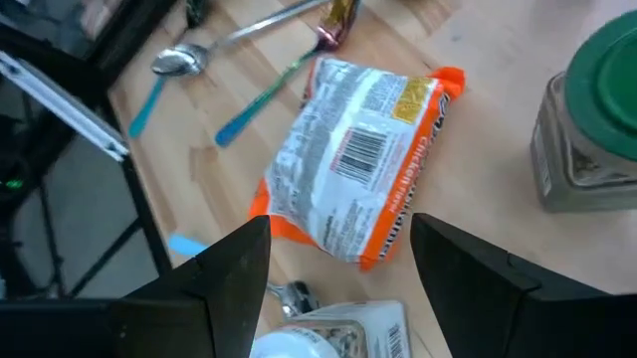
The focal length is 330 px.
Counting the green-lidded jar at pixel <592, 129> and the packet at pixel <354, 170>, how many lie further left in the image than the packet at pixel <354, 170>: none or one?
None.
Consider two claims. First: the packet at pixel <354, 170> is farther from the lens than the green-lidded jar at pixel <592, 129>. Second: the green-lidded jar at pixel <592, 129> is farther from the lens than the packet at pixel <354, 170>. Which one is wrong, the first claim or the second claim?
The second claim.
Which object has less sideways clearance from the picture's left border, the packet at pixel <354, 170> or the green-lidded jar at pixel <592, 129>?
The packet.
